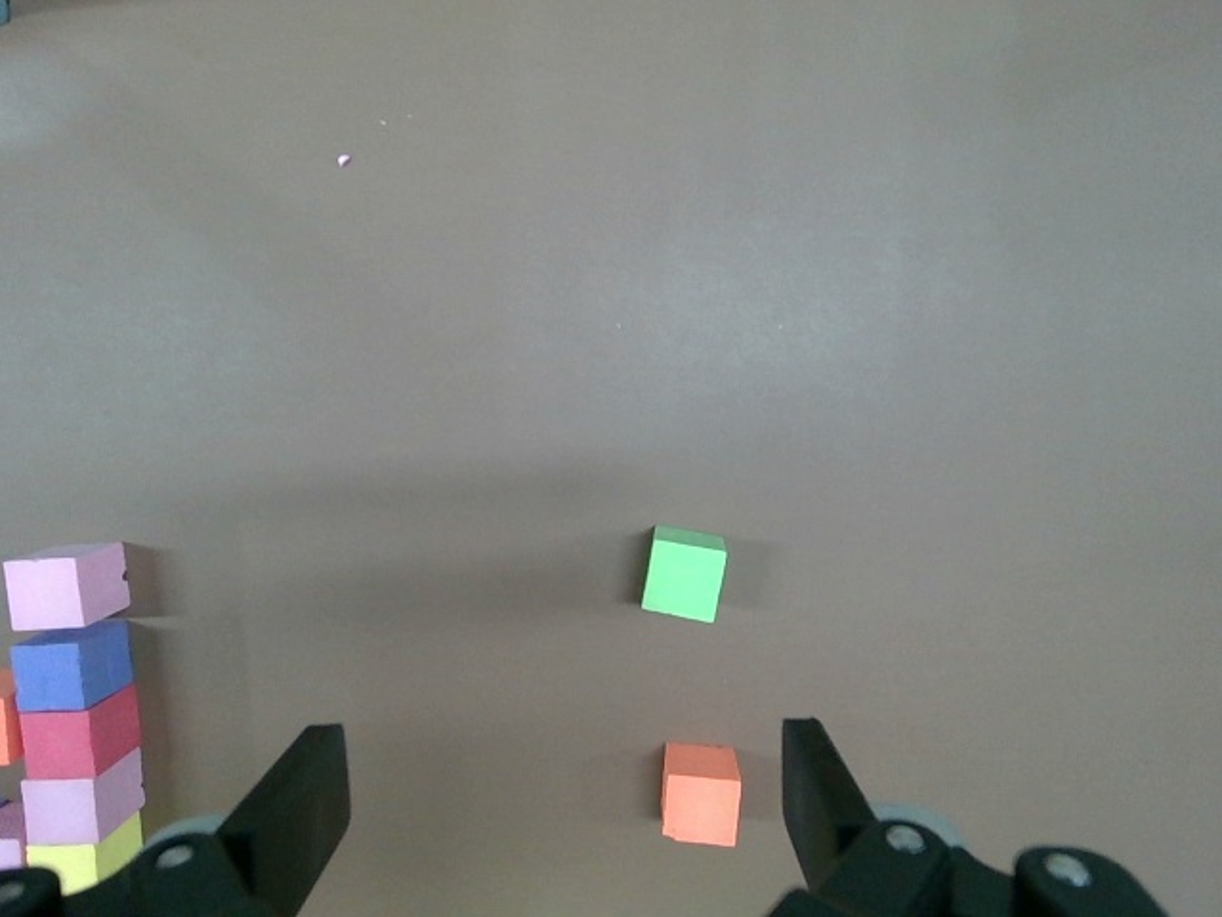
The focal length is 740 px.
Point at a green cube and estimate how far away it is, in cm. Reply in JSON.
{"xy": [684, 575], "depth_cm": 59.9}
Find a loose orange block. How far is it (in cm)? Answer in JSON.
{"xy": [701, 791], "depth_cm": 62.0}
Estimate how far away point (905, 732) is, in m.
0.665
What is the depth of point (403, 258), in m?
0.628
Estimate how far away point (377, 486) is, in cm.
65.1
